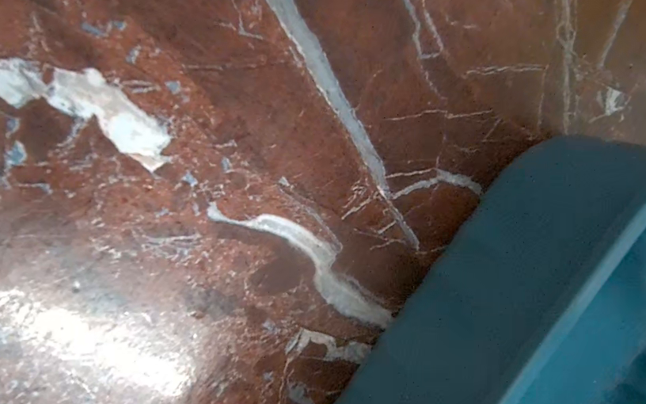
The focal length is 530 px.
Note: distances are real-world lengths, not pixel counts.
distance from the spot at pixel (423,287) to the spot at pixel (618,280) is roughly 11.2cm
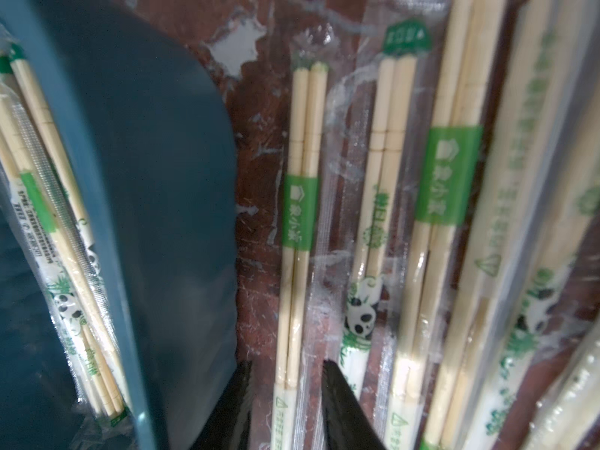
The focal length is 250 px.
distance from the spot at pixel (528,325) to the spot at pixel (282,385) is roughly 10.3cm
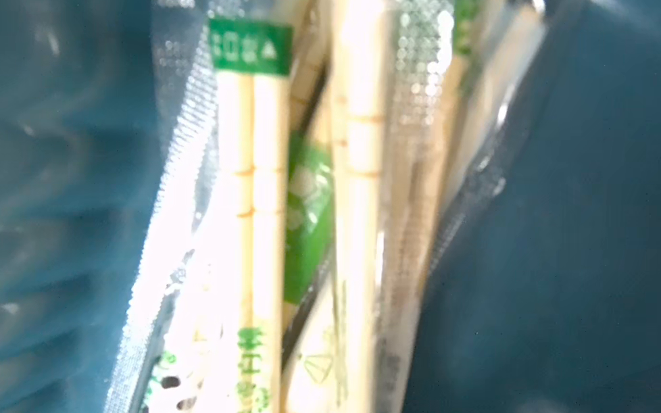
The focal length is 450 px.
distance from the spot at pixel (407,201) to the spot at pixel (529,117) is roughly 2.0cm
